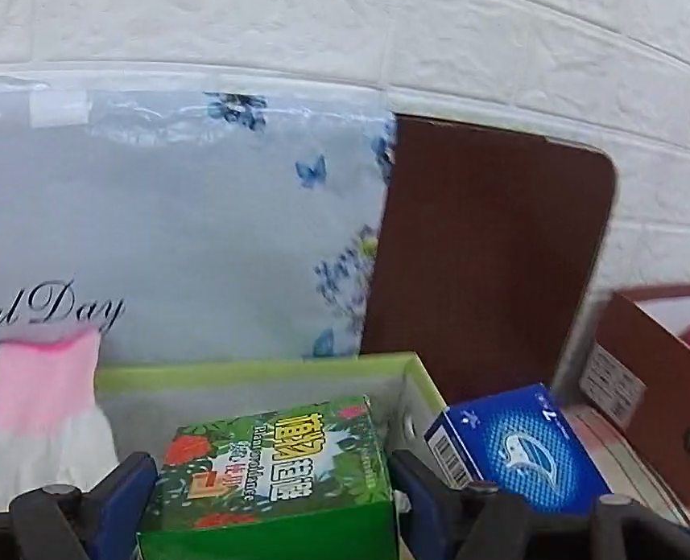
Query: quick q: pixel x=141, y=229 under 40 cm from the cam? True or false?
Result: True.
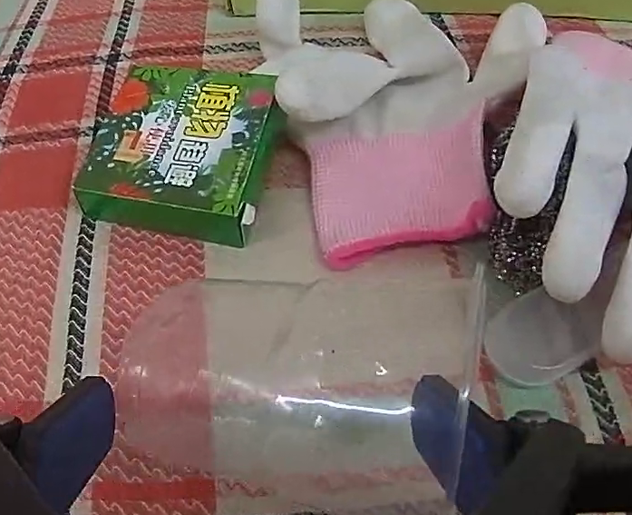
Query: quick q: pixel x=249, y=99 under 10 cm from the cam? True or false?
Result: False.
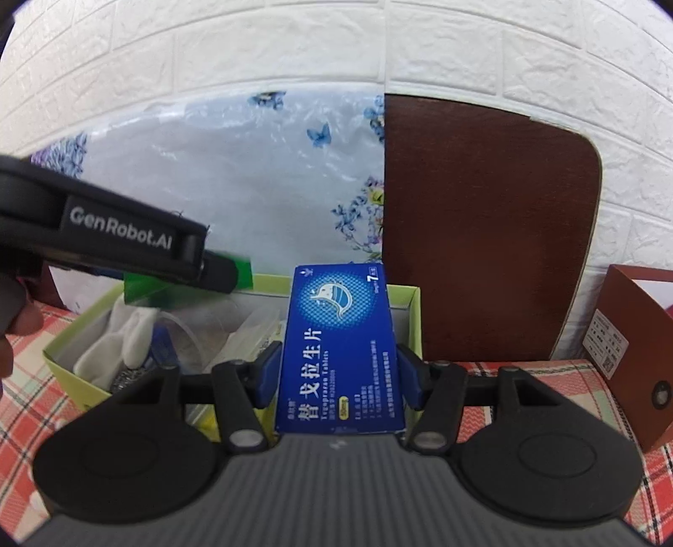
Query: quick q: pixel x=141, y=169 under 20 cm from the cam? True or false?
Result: False.
